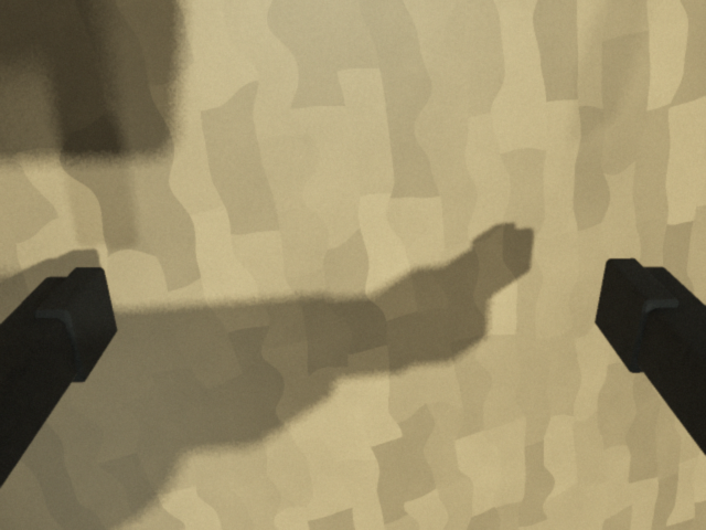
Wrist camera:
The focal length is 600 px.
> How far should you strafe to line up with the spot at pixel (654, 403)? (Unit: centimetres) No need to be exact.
Right: 11 centimetres
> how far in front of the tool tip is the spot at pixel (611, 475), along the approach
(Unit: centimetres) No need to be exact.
5 centimetres
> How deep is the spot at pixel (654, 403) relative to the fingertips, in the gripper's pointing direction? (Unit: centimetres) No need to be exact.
5 centimetres
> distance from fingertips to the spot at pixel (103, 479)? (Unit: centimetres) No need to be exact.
10 centimetres
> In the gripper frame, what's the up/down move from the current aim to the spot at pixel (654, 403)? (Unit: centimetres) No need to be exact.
Down: 7 centimetres
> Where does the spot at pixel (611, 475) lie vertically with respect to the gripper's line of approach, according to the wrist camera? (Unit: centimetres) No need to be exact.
Down: 10 centimetres
